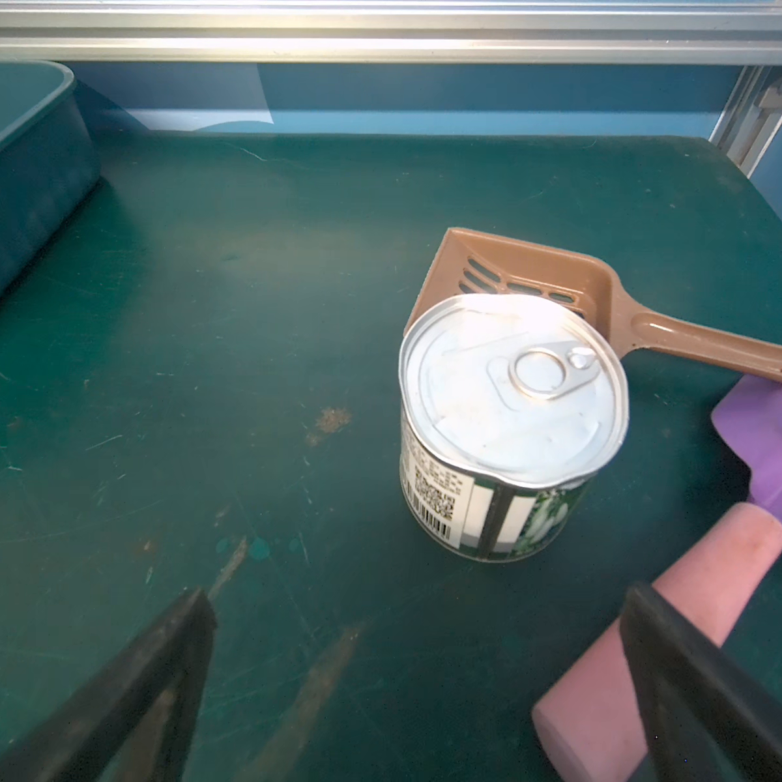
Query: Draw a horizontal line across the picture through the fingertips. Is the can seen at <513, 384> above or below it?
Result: The can seen at <513, 384> appears above the fingertips in the picture.
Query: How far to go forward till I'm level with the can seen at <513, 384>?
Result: About 7.2cm.
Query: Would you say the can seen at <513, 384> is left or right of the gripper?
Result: For the can seen at <513, 384>, it's right.
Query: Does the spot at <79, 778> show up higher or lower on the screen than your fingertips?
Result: In the camera image, the spot at <79, 778> appears lower than the fingertips.
